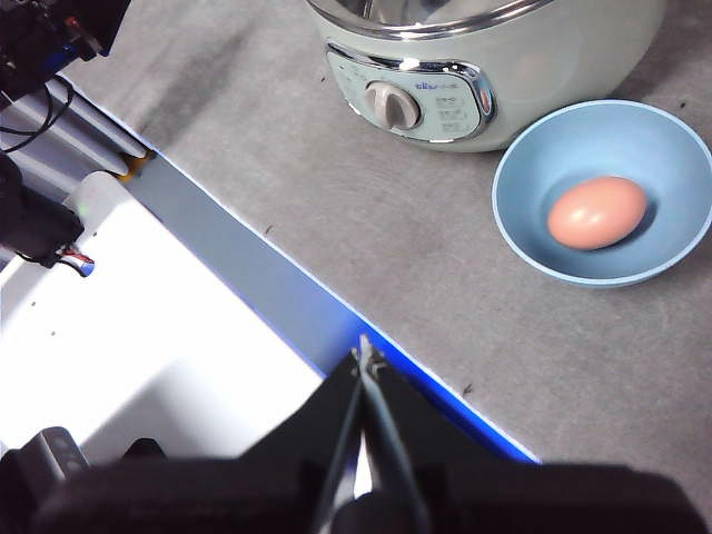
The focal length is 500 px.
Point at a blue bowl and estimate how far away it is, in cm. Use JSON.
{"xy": [636, 141], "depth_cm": 32.2}
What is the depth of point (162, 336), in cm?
44.4
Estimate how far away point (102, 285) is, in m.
0.489
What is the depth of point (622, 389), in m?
0.305
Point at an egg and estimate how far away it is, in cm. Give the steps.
Pixel: (599, 211)
Opposite edges: (586, 180), (607, 245)
Size in the image = √((607 - 586)² + (245 - 180)²) = 68 px
True size ≈ 4.2 cm
Depth = focal length · true size / size in the image = 500 · 4.2 / 68 = 30.9 cm
